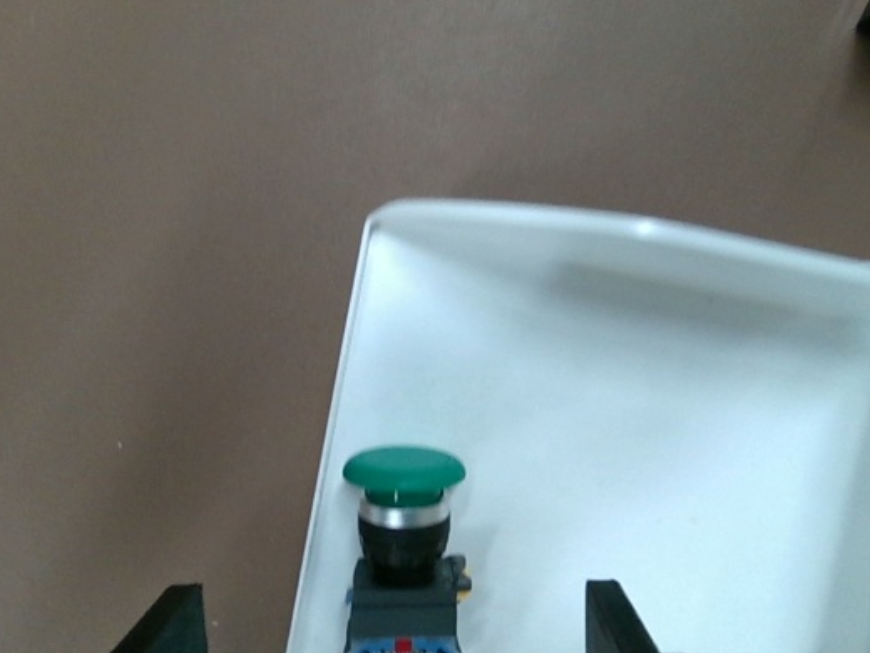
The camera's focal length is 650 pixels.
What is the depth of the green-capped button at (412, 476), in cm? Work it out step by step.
Real size ≈ 3.6 cm
Edge pixels: (343, 476), (464, 476)
Size in pixels = 464 - 343 = 121 px
Depth = focal length × real size / size in pixels = 650 × 3.6 / 121 = 19.3 cm
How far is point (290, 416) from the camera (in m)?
0.303
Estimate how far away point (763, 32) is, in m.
0.305
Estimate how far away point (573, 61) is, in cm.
30.1
